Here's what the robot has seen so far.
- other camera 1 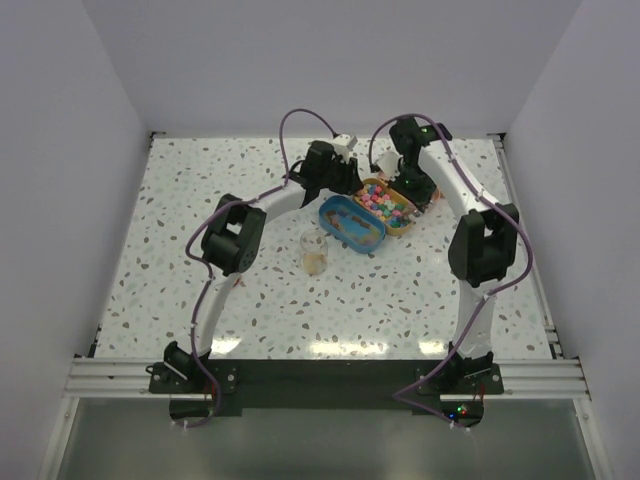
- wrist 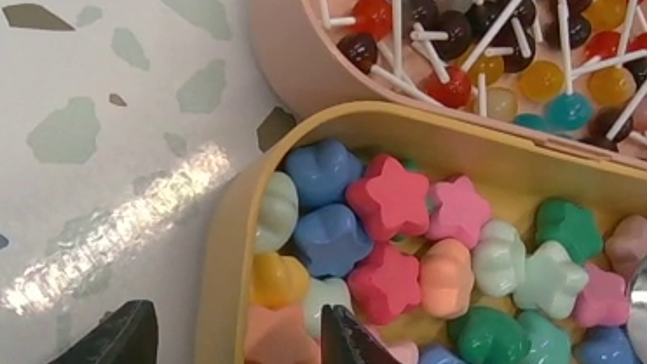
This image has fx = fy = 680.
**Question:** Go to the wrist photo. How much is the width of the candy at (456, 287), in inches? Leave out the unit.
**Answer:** 0.6

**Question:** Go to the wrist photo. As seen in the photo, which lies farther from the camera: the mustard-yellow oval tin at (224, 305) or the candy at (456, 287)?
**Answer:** candy

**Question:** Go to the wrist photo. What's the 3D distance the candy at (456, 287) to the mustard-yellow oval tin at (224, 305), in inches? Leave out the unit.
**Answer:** 2.9

